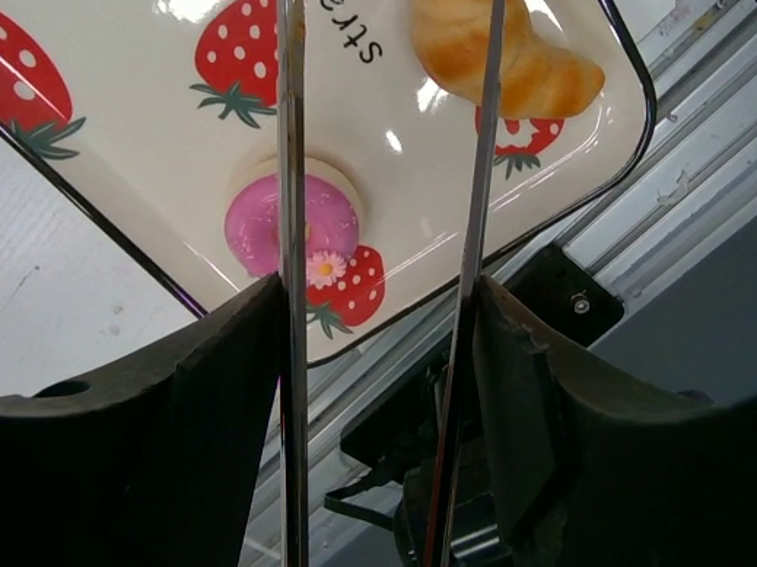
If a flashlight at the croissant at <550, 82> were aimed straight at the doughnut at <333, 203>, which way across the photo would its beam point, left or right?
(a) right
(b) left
b
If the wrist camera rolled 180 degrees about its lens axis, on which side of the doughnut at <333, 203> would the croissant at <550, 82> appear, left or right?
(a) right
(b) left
b
